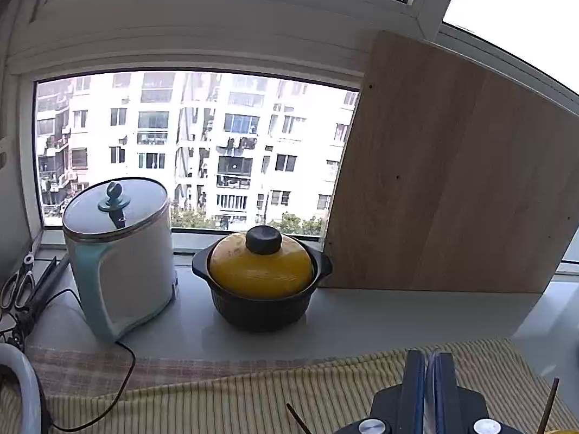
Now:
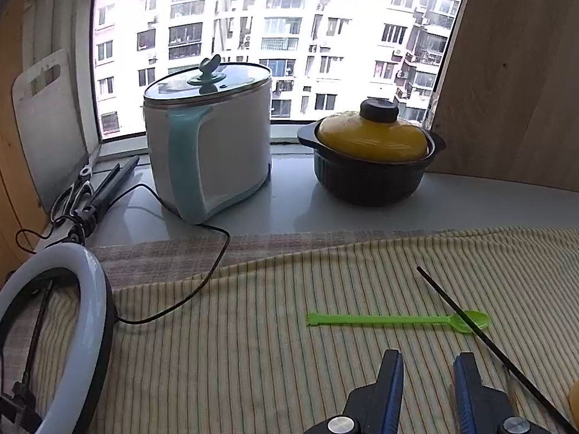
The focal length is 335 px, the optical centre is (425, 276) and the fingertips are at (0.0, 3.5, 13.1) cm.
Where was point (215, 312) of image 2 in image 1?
[123, 431]
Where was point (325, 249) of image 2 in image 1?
[210, 380]
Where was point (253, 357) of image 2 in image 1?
out of view
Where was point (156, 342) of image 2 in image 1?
out of view
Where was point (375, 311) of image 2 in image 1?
out of view
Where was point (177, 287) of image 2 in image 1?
[94, 403]
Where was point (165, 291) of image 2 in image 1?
[86, 405]
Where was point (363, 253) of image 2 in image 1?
[243, 385]
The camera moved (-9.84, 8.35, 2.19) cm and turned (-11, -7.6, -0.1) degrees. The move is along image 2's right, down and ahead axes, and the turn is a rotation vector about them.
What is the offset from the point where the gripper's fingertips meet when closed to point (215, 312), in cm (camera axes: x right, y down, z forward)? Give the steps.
In image 1: (123, 431)
Lens distortion: too large to triangulate
Depth ~ 25.7 cm
Right of the camera ~ -18.9 cm
Down from the camera ~ 3.2 cm
Offset = (right, down, depth) - fingertips = (-18.9, 3.2, 25.7) - (0.0, 3.5, 13.1) = (-18.9, -0.3, 12.6) cm
Between the fingers? no
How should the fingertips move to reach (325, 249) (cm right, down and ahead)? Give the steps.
In image 1: (210, 380)
Lens distortion: too large to triangulate
Depth ~ 33.7 cm
Right of the camera ~ -10.4 cm
Down from the camera ~ -2.9 cm
Offset = (right, down, depth) - fingertips = (-10.4, -2.9, 33.7) - (0.0, 3.5, 13.1) = (-10.4, -6.4, 20.6) cm
Between the fingers? no
